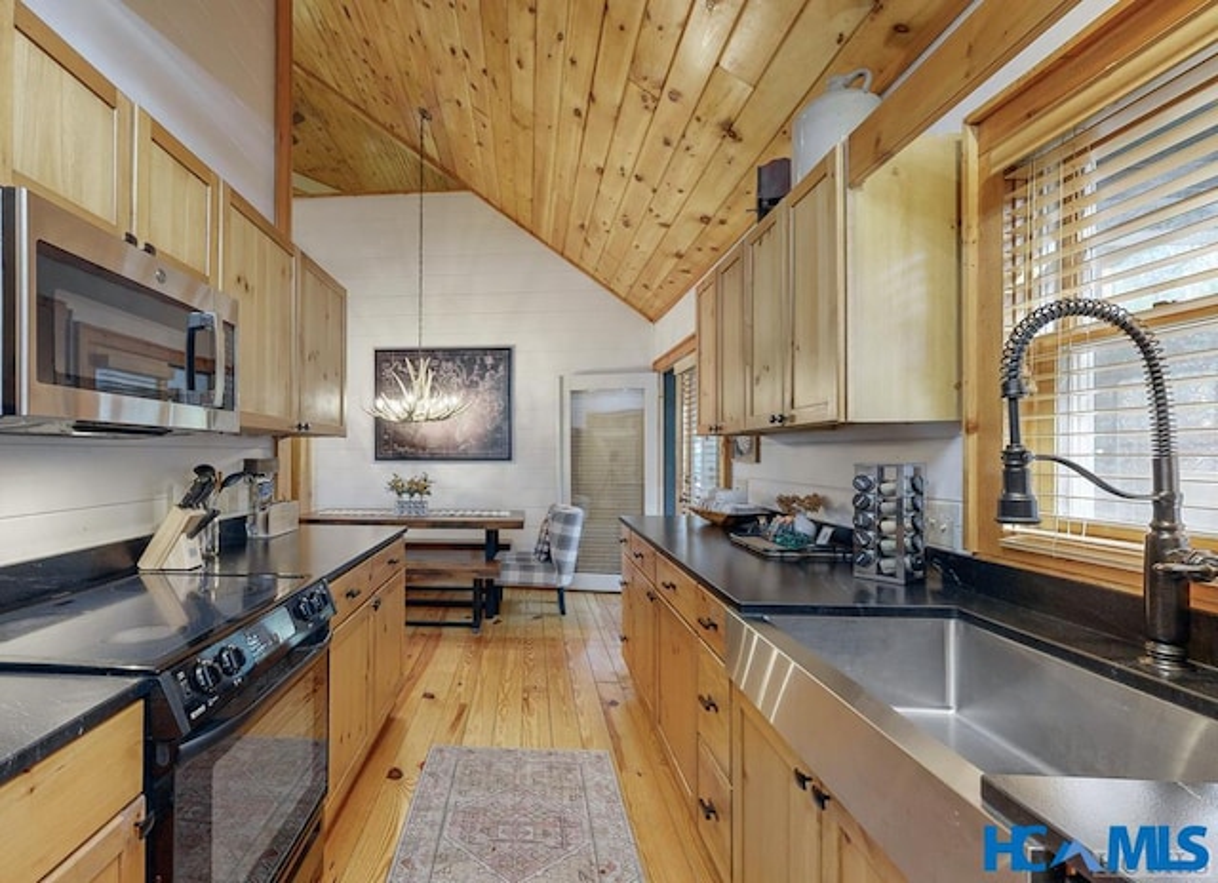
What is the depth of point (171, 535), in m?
1.873
